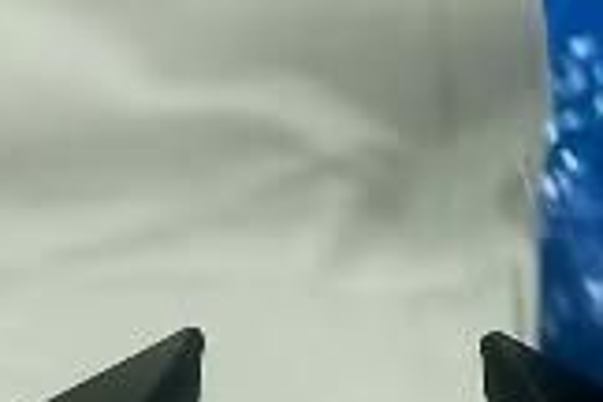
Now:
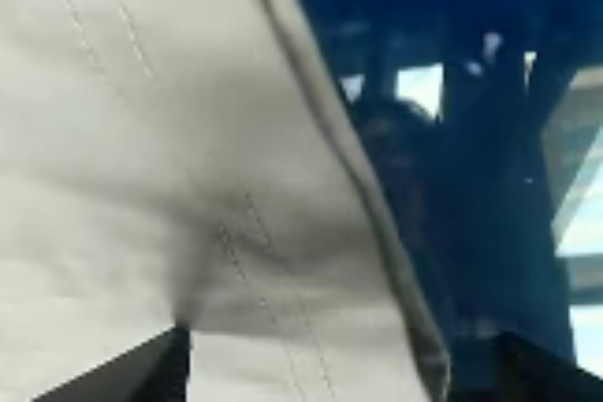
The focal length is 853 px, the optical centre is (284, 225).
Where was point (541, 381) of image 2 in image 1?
on the gripper
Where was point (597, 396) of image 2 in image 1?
on the gripper
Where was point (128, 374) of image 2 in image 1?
on the gripper
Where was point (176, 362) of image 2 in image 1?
on the gripper
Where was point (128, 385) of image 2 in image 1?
on the gripper
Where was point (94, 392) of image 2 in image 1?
on the gripper
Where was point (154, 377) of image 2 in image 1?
on the gripper
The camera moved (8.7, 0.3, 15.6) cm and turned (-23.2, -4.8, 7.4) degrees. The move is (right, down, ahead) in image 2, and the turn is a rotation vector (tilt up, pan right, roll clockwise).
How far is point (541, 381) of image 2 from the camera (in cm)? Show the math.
Same point in image 1: it moves with the camera, so can't triangulate
Depth ≈ 14.7 cm
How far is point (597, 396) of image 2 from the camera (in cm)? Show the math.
Same point in image 1: it moves with the camera, so can't triangulate
Depth ≈ 13.3 cm
